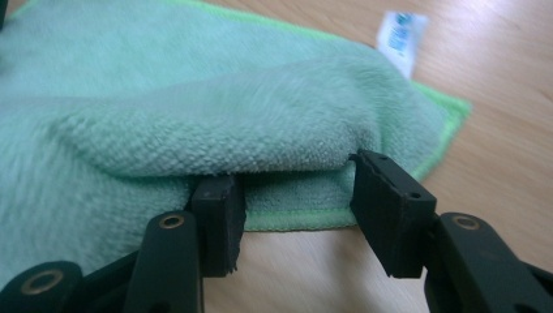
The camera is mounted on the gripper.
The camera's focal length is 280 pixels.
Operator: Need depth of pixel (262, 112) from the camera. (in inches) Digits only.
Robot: 3.8
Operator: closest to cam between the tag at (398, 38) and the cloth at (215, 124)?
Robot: cloth
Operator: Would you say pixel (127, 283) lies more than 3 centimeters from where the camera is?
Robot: Yes
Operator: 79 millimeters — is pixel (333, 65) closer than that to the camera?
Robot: No
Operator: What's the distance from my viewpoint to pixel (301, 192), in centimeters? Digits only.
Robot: 9.4
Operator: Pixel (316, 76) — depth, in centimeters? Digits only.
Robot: 10.8
